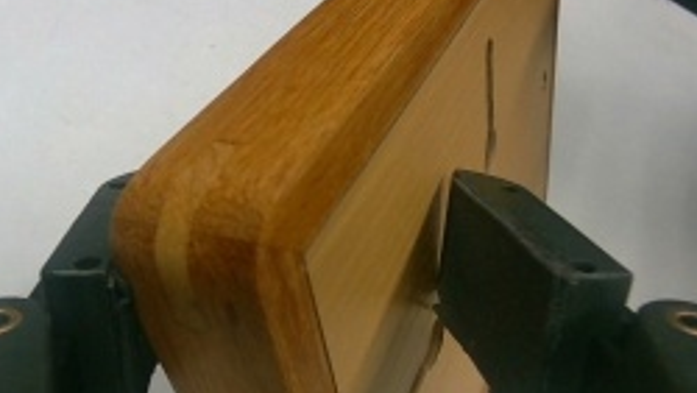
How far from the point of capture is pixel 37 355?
0.064m

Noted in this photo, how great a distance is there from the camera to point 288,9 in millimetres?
282

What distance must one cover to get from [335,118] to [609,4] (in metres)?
0.410

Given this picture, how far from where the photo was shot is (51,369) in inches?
2.47

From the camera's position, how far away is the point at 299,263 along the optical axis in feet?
0.200

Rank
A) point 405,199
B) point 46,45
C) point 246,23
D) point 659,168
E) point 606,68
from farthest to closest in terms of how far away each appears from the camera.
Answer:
point 606,68 → point 659,168 → point 246,23 → point 46,45 → point 405,199

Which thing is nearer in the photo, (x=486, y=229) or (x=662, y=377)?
(x=662, y=377)

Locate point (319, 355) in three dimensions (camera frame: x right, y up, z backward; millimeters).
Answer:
(-3, -18, -69)

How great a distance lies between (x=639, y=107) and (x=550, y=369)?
31.1cm

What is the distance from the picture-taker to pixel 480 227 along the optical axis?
0.090 m

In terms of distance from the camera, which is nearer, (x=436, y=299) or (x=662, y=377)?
(x=662, y=377)

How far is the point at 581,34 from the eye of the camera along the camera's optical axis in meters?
0.384

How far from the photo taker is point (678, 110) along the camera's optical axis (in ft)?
1.202

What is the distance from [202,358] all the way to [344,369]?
0.018m

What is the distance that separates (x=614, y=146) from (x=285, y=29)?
17.0 centimetres

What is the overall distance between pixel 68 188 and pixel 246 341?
134 mm

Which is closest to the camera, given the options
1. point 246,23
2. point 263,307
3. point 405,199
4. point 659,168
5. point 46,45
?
point 263,307

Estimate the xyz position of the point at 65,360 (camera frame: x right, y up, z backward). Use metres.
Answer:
(-0.037, -0.021, -0.073)

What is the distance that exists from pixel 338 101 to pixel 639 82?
1.120 ft

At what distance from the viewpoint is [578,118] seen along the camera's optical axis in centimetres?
32.0

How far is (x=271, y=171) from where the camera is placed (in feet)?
0.214

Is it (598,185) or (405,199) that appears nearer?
(405,199)

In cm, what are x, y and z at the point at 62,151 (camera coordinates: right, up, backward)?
(-9.1, 1.4, -18.4)
